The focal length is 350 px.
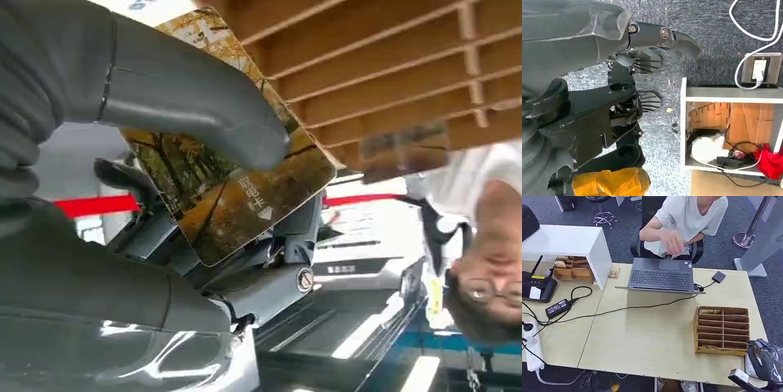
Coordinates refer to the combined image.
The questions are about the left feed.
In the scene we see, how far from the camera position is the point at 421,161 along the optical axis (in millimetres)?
220

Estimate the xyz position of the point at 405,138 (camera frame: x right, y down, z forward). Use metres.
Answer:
(0.097, -0.039, 0.231)

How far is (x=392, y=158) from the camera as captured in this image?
231mm

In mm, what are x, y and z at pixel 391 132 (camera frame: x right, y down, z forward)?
(89, -43, 237)

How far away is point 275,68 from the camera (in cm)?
21.1

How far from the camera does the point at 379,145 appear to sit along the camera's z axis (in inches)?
9.45

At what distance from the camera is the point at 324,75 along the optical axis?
216 millimetres

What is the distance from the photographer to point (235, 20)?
0.632 feet

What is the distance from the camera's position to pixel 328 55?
7.67 inches

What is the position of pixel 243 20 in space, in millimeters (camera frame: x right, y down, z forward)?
(-9, -95, 191)

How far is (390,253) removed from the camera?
7.052m

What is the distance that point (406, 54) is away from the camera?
0.619ft
